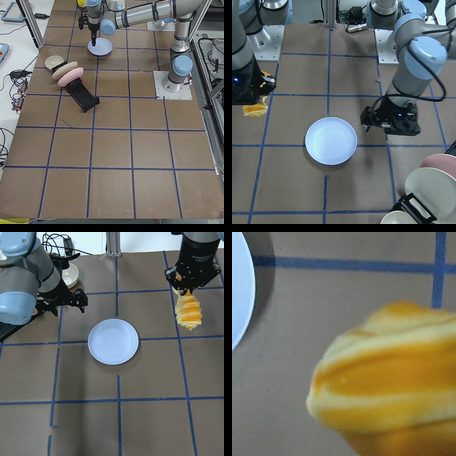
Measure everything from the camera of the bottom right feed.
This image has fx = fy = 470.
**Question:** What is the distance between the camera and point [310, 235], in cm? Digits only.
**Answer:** 42.5

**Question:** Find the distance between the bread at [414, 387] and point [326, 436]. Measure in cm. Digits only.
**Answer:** 37.8

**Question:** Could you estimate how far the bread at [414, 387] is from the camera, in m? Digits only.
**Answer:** 0.125

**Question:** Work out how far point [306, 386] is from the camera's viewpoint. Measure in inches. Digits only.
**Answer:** 18.7

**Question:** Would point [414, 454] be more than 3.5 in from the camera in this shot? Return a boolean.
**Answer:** True

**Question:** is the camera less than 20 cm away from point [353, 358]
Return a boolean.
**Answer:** True

